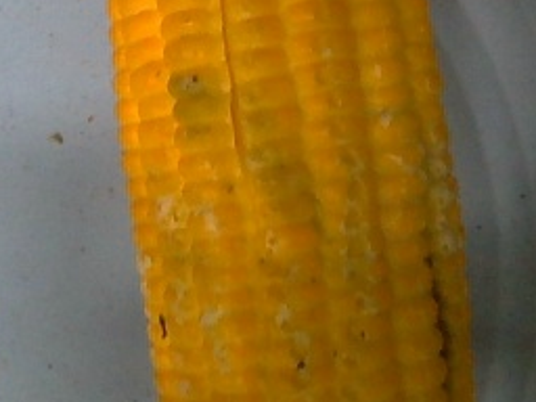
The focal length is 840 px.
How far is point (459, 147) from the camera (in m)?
0.14
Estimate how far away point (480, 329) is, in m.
0.14
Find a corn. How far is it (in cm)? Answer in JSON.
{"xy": [296, 210], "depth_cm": 10.2}
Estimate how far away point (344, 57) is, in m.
0.10
